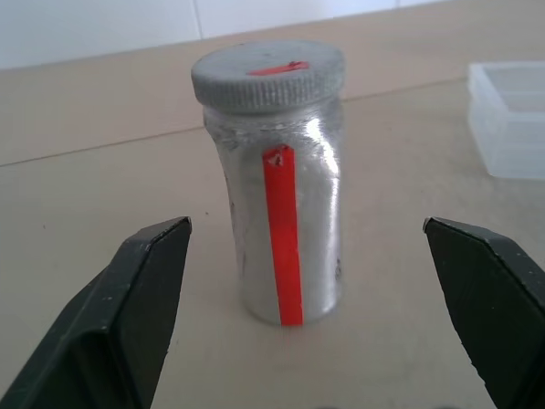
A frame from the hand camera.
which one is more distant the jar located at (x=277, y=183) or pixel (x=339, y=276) pixel (x=339, y=276)
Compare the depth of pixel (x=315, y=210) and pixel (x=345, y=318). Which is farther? pixel (x=345, y=318)
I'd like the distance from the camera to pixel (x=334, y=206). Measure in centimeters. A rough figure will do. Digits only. 15
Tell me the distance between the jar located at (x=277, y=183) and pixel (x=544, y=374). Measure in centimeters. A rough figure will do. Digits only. 9
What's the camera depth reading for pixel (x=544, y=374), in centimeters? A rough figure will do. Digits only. 6
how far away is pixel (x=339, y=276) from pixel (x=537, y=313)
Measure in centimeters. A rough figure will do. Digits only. 12
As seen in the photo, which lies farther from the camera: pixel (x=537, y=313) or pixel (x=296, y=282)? pixel (x=296, y=282)
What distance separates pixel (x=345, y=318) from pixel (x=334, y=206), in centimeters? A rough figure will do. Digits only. 6
